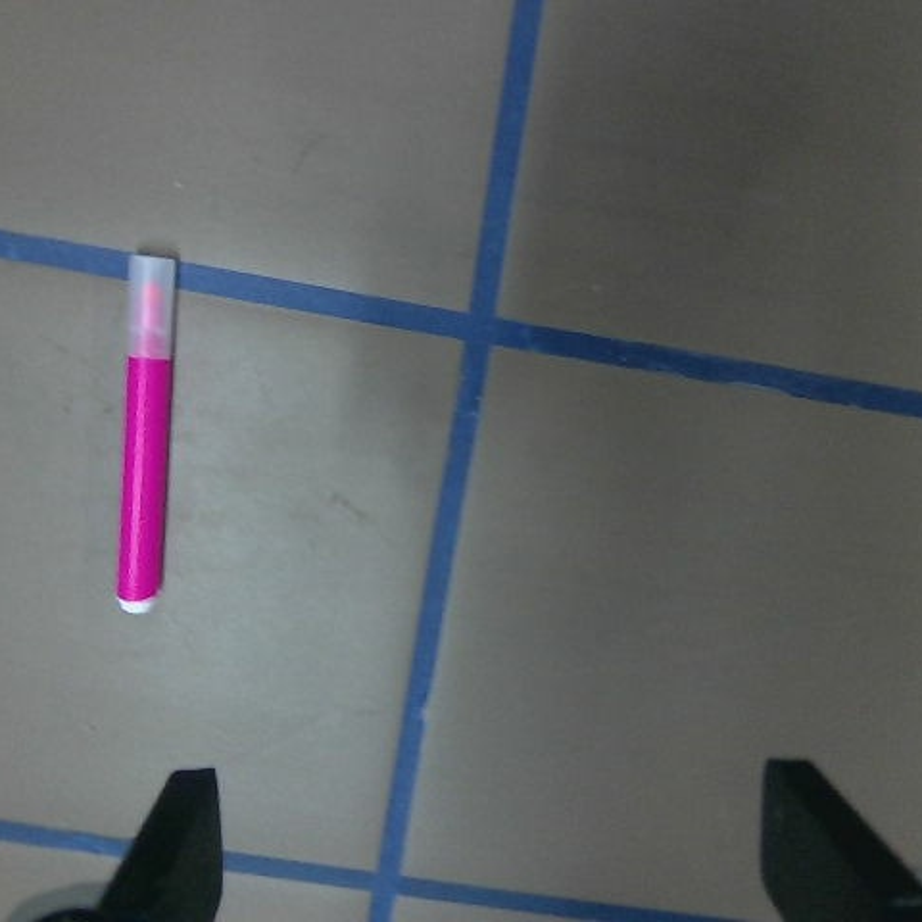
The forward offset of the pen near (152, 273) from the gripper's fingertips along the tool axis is 17 centimetres.
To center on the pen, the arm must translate left.
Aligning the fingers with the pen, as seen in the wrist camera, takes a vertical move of 11 centimetres up.
